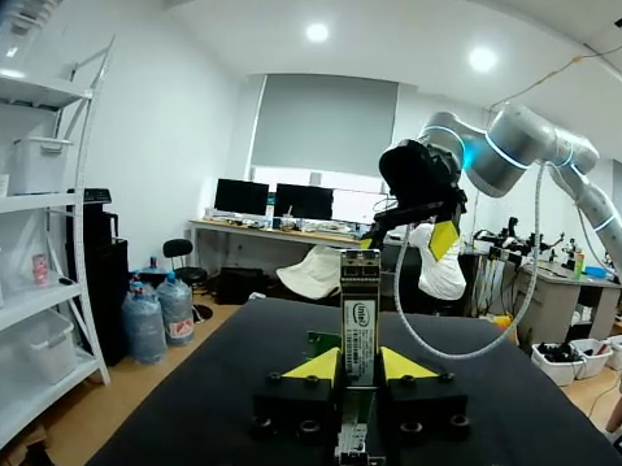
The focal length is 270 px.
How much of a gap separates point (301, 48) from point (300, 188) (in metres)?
1.477

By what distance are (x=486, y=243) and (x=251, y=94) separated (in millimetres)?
3261

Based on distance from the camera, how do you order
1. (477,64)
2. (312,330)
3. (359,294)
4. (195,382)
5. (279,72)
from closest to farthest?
(359,294) < (195,382) < (312,330) < (477,64) < (279,72)

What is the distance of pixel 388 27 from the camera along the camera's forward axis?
1.703 m

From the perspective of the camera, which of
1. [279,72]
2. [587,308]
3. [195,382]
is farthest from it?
[279,72]

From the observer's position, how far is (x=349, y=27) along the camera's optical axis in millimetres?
1814

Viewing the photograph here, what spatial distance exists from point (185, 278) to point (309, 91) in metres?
2.479

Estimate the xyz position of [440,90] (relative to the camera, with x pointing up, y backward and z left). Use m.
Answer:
(1.728, -2.647, -1.448)

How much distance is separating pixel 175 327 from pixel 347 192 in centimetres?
206.9

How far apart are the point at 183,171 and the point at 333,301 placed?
1834 mm

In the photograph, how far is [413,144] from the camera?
0.320 meters

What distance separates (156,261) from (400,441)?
2502 mm

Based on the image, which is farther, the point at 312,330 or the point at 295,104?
the point at 295,104

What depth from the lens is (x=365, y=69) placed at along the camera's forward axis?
8.482 ft

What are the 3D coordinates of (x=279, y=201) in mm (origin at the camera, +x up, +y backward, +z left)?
(318, -2790, 324)

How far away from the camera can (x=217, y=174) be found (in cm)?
303.7

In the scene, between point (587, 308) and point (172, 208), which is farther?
point (172, 208)

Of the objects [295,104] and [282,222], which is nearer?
[282,222]

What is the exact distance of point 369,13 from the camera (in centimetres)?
155.2

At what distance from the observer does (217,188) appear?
9.653 ft

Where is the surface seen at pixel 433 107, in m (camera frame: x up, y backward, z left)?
(1.519, -2.747, -1.371)

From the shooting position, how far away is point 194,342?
171.3 cm

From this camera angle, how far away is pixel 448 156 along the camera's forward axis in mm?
372
